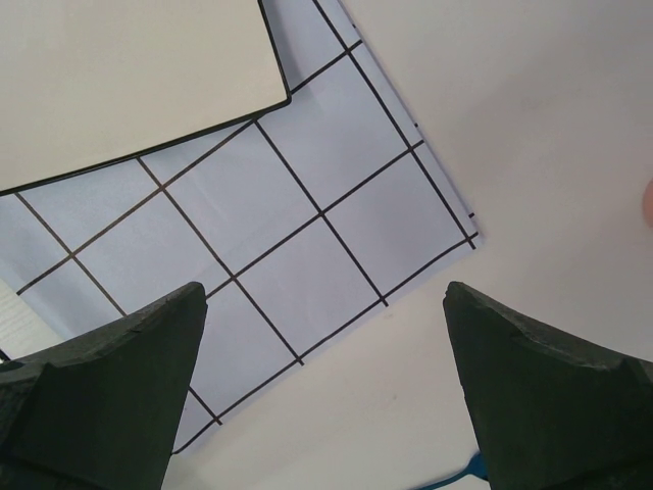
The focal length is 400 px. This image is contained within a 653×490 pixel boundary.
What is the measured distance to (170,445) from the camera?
11.6 centimetres

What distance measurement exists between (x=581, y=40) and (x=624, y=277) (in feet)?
0.65

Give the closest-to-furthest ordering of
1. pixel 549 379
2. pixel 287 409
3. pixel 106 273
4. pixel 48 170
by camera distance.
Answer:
pixel 549 379
pixel 48 170
pixel 106 273
pixel 287 409

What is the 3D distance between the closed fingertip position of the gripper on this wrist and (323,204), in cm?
16.0

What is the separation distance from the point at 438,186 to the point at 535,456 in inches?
9.61

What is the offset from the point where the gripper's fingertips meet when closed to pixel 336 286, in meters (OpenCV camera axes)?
(0.007, 0.016, 0.165)

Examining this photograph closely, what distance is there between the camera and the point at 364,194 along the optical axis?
0.998ft

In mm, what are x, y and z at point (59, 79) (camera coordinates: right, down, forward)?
(-179, -110, 262)

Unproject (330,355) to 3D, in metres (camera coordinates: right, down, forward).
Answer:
(0.000, 0.090, 0.324)

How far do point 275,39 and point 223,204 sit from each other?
12.3 centimetres

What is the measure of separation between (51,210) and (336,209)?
20.5 centimetres

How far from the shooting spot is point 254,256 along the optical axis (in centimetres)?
30.3

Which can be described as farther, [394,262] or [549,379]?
[394,262]

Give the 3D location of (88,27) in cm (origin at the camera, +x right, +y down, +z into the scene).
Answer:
(-15.9, -14.3, 25.9)

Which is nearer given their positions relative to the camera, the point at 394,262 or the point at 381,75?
the point at 381,75

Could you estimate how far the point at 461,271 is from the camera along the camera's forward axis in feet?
1.06

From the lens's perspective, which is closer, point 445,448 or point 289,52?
point 289,52

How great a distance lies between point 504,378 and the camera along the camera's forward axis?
0.10 m

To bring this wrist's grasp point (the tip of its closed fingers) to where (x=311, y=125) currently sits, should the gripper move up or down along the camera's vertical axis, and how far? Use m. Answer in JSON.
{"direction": "up", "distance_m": 0.104}

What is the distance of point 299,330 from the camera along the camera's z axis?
1.040 feet

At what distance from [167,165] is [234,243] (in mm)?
73

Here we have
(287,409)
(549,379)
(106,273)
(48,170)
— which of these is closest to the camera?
(549,379)

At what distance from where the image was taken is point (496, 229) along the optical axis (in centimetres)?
32.0

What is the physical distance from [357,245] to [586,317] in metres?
0.21

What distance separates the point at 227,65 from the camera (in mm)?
270

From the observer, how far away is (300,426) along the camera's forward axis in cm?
33.1

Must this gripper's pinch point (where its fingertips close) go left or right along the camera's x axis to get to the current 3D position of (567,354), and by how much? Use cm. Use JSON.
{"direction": "right", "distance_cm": 5.1}
